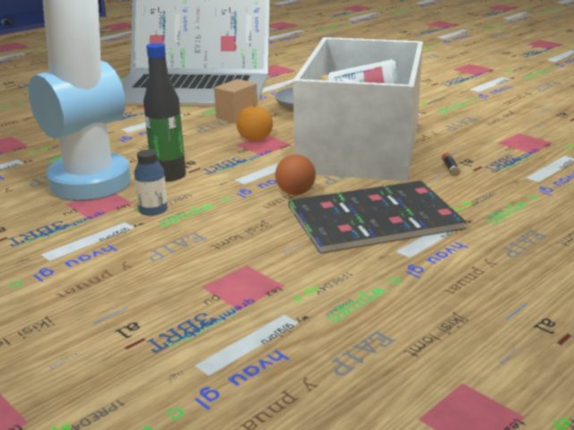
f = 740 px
the spot at column 434, row 197 depth value: 1.19 m
the box at column 234, row 98 depth value: 1.53 m
the battery at column 450, row 164 depth value: 1.30 m
the ball at column 295, row 175 depth value: 1.20 m
the spot at column 273, row 40 depth value: 2.17 m
